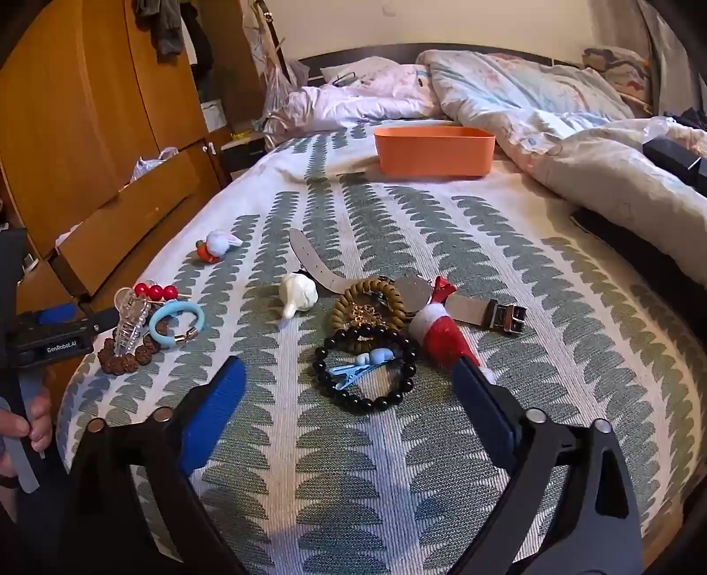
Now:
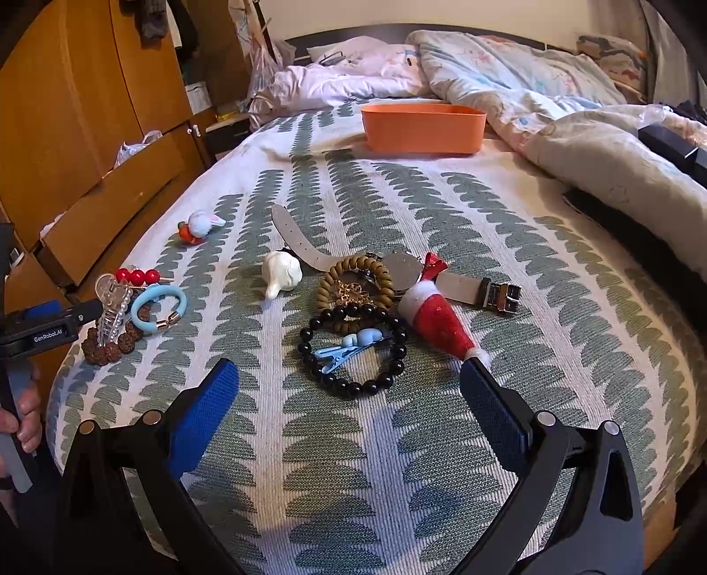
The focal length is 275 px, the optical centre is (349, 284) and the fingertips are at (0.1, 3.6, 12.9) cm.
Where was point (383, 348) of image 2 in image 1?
[394, 367]
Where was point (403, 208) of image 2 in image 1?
[415, 232]
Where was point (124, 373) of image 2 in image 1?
[140, 384]
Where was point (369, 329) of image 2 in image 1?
[381, 349]
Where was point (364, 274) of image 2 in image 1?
[377, 297]
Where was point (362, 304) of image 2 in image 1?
[375, 325]
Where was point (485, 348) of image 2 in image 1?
[491, 367]
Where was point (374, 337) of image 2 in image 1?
[385, 356]
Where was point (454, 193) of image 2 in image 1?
[463, 216]
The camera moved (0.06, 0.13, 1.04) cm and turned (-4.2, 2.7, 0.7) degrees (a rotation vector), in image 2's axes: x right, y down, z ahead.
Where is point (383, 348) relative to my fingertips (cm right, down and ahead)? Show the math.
Same point in image 1: (394, 367)
Lens distortion: small
Without the rotation = (394, 367) rotated by (4.2, -2.7, -0.7) degrees = (381, 345)
Disparity in y = 345 - 348 = -3 px, too small to triangulate
Depth: about 16.7 cm
Right of the camera = (x - centre x) * depth / focal length = (383 - 349) * 16.7 / 275 = 2.1 cm
Down from the camera = (y - centre y) * depth / focal length = (348 - 284) * 16.7 / 275 = 3.9 cm
Offset = (right, down, depth) - fingertips = (2.1, 3.9, 16.7) - (0.1, 3.6, 12.9) = (2.0, 0.3, 3.8) cm
Between the fingers? no
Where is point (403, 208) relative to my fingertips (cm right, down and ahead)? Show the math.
Same point in image 1: (415, 232)
Lens distortion: small
Without the rotation = (415, 232) rotated by (4.2, -2.7, -0.7) degrees = (402, 211)
Disparity in y = 211 - 208 = 3 px, too small to triangulate
Depth: about 24.6 cm
Right of the camera: about 5.1 cm
Down from the camera: about -7.1 cm
Offset = (right, down, depth) - fingertips = (5.1, -7.1, 24.6) - (0.1, 3.6, 12.9) = (5.0, -10.7, 11.7) cm
Between the fingers? no
